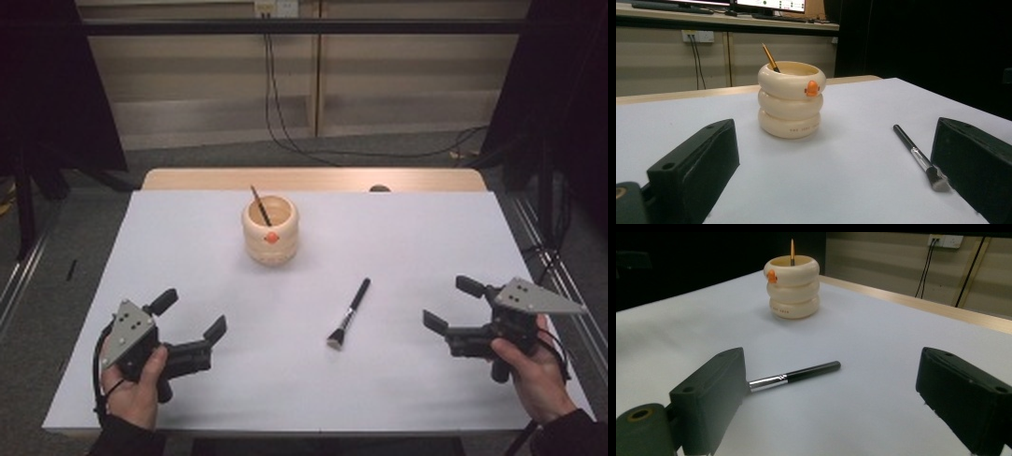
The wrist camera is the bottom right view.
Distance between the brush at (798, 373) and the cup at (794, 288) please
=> 16.5 centimetres
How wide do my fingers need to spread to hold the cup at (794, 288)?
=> 9.6 centimetres
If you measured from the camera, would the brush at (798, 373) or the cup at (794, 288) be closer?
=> the brush
